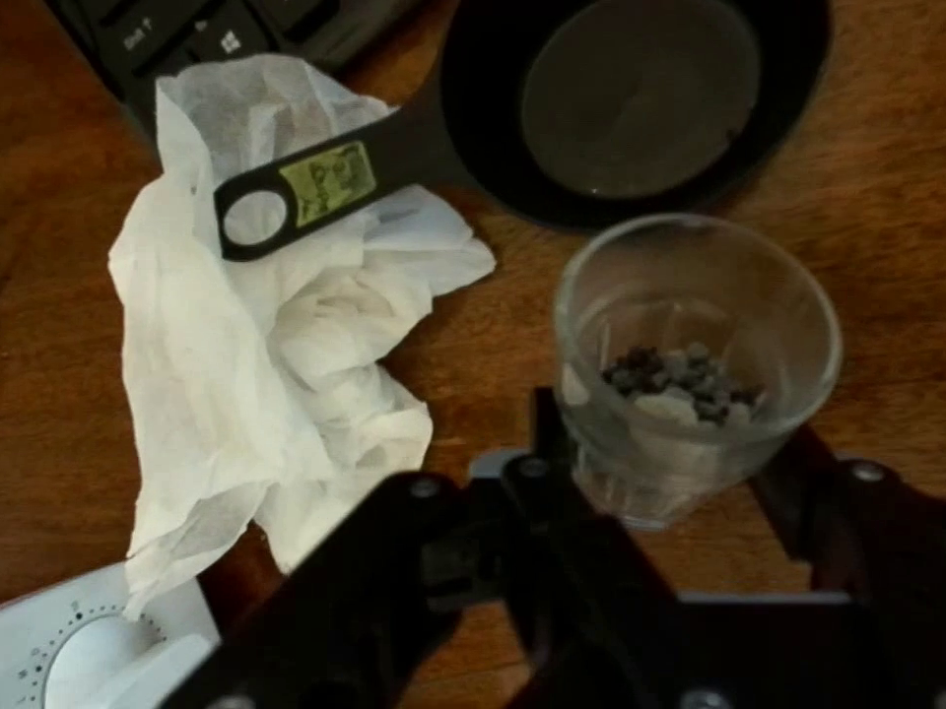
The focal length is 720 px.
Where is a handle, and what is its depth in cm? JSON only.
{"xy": [347, 170], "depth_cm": 18.7}
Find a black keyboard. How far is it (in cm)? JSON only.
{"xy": [142, 37], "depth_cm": 21.8}
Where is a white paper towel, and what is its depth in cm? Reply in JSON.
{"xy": [273, 415], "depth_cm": 19.5}
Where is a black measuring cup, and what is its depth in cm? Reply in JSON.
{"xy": [601, 109], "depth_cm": 20.4}
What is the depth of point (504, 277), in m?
0.219
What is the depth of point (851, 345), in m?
0.198
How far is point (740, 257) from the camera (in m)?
0.141
